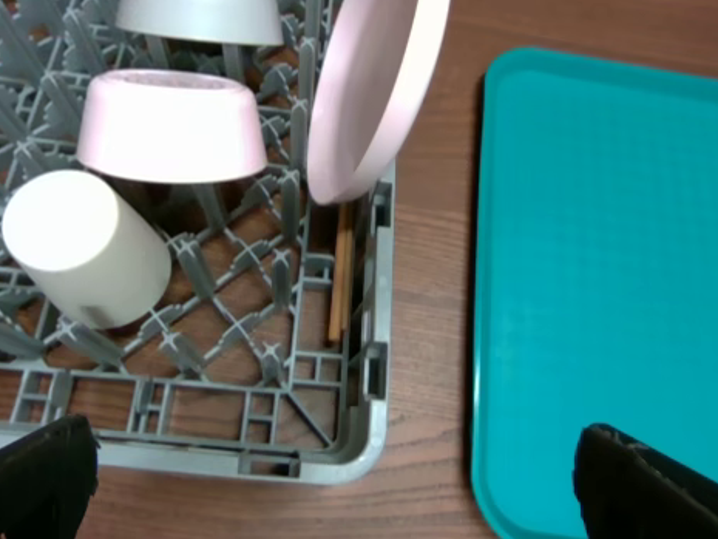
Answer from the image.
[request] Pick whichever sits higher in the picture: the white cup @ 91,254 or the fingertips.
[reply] the white cup @ 91,254
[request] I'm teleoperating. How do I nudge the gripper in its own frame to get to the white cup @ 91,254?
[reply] 122 mm to the left; 32 mm down; 155 mm forward
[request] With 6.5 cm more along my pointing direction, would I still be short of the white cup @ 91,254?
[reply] yep
